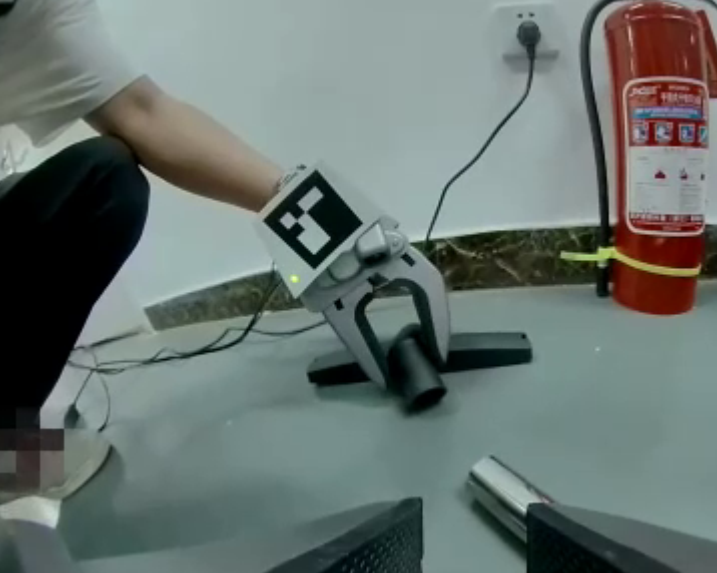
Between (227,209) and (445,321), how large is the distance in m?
0.608

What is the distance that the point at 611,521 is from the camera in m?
0.050

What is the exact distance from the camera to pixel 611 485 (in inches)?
4.93

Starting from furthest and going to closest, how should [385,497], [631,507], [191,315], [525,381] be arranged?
[191,315]
[525,381]
[385,497]
[631,507]

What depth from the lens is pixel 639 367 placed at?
0.212 metres

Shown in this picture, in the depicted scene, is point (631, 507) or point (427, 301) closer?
point (631, 507)

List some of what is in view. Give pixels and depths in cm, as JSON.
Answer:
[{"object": "vacuum wand", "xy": [507, 493], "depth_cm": 13.9}]

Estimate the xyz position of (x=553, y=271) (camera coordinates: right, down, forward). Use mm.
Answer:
(327, -39, 451)

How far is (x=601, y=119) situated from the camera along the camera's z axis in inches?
13.62

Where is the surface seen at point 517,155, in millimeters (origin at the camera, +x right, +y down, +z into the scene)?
(235, -222, 433)

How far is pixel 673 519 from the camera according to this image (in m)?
0.080

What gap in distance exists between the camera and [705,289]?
288 millimetres

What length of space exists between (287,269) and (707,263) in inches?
25.39

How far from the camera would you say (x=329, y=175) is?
0.766ft

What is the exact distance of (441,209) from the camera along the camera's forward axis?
51.8cm

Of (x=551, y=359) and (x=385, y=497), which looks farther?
(x=551, y=359)

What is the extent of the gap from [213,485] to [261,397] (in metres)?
0.137

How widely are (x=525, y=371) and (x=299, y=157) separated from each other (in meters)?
0.546
